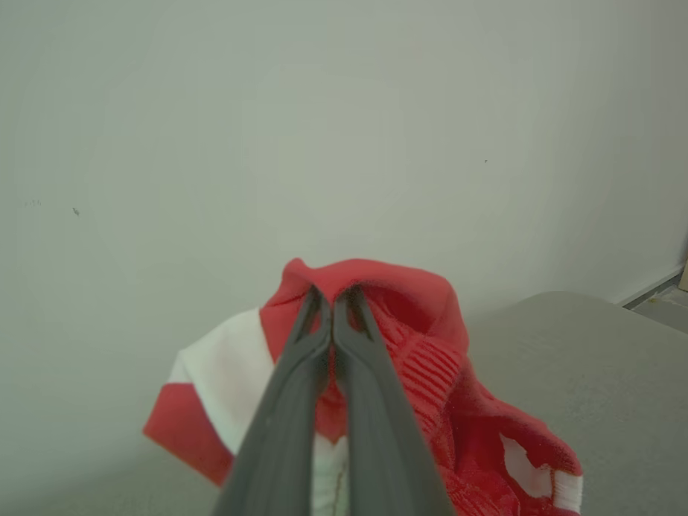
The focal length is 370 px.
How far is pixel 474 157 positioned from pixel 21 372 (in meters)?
0.68

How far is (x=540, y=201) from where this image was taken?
69.7 centimetres

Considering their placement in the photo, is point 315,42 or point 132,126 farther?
point 315,42

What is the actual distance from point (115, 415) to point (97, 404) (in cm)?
2.8

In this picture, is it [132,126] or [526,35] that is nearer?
[132,126]

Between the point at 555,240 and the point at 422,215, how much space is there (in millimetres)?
349

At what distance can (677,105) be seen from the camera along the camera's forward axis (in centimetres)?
81.2

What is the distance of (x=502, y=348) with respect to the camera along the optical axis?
46.2 centimetres

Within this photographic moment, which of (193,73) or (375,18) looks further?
(375,18)

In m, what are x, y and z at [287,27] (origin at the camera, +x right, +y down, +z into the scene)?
(-0.064, -0.261, 0.420)

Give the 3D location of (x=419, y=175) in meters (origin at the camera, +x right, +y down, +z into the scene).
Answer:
(0.114, -0.123, 0.559)

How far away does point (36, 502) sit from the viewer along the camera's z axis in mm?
307

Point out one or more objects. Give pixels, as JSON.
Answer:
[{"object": "garment", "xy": [431, 365]}]

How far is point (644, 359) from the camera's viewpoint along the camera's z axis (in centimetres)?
42.2

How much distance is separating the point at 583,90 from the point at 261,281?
0.65 metres

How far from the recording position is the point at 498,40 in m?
0.55

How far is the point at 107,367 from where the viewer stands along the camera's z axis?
0.43 meters

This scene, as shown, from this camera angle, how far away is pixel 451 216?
610 millimetres
